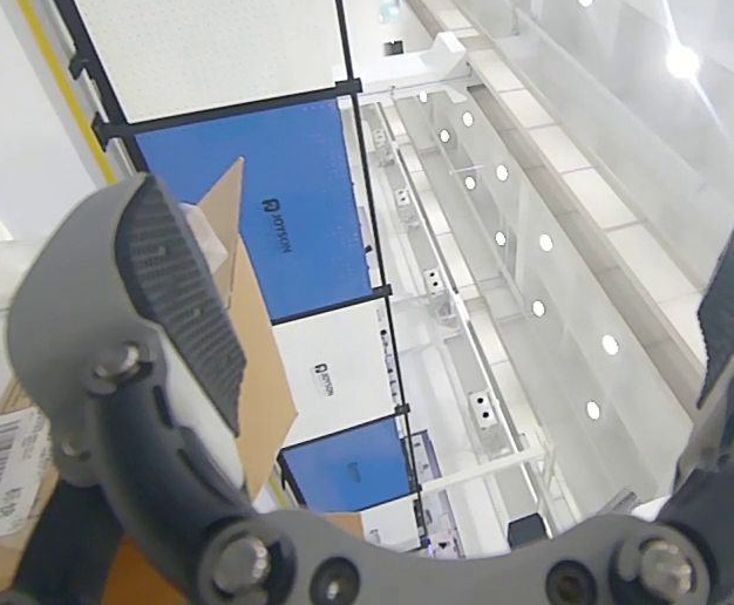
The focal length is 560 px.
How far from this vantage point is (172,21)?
7.331 feet

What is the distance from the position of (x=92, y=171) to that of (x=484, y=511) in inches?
217.44

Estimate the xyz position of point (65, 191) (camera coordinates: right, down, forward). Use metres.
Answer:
(-1.125, -0.413, 2.190)

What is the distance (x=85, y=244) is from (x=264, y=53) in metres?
2.58

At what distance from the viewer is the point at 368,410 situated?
15.199 ft

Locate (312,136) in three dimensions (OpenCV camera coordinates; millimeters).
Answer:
(-275, -813, 2742)

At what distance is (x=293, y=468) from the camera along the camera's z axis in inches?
194.93

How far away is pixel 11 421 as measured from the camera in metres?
0.35

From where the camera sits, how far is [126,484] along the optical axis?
3.05 inches

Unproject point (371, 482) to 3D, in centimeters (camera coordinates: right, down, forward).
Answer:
(5.2, 156.8, 533.3)

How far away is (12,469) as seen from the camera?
0.32 m

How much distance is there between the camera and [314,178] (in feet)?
9.62

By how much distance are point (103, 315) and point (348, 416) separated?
462.7cm

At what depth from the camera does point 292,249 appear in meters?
3.26

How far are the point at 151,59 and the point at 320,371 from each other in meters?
2.42

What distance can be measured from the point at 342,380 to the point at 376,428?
675 mm

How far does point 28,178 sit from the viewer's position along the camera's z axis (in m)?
1.96

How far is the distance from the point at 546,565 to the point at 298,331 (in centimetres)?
376.1
